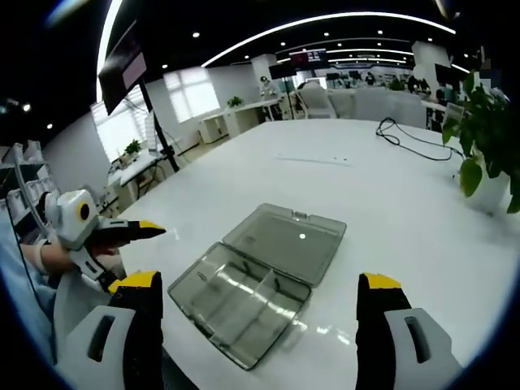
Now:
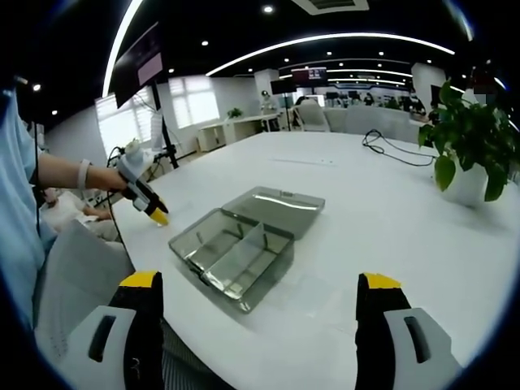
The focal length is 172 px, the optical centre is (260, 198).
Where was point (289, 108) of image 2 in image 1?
[290, 92]
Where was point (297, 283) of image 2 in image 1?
[314, 333]
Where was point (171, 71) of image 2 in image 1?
[164, 66]
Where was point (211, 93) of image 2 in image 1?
[209, 84]
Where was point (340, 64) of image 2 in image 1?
[339, 44]
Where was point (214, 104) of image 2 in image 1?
[213, 94]
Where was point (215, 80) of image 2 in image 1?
[212, 70]
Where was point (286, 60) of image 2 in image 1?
[282, 44]
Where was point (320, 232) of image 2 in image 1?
[340, 265]
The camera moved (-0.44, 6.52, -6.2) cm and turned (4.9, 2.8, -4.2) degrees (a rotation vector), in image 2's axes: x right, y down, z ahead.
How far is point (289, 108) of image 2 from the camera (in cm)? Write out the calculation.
Match in image 1: (290, 92)
Lens distortion: too large to triangulate
Depth by eye ≈ 338.6 cm
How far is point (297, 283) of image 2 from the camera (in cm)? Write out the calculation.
Match in image 1: (314, 333)
Lens distortion: too large to triangulate
Depth by eye ≈ 20.0 cm
